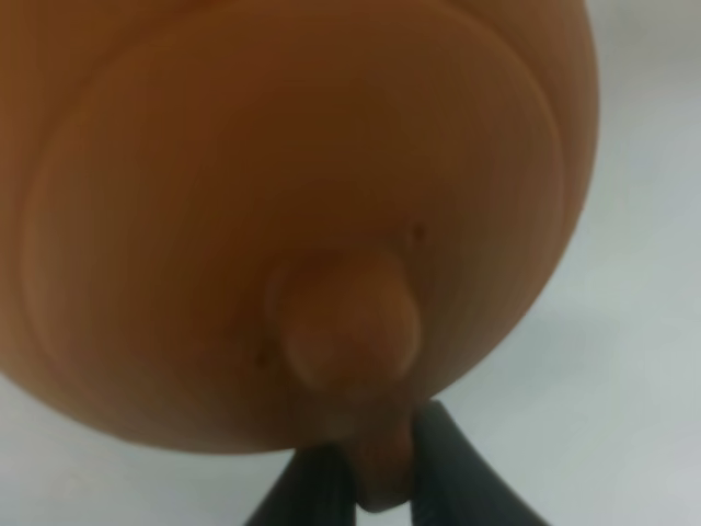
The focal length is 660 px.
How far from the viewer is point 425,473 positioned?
0.311 feet

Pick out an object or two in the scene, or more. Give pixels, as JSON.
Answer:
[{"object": "knobbed lid", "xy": [346, 329]}]

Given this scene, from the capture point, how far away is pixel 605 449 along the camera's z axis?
0.229m

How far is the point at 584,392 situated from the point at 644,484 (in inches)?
2.77

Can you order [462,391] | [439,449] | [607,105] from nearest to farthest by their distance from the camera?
[439,449] → [607,105] → [462,391]

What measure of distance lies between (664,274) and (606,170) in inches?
1.85

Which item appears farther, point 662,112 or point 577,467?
point 577,467

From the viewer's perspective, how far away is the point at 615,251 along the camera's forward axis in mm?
176

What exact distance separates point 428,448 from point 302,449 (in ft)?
0.061

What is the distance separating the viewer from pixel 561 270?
0.571 ft

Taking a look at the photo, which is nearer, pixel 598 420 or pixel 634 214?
pixel 634 214

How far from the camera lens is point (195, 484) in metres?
0.177

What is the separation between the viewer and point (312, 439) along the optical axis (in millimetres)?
98

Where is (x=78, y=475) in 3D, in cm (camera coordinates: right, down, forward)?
(-6.6, 5.1, 16.3)

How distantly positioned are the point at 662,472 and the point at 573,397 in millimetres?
73

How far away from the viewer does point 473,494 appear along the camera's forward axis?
84 millimetres

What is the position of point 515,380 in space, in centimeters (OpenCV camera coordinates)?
(4.9, 3.3, 19.4)

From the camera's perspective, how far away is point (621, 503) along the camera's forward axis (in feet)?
0.827
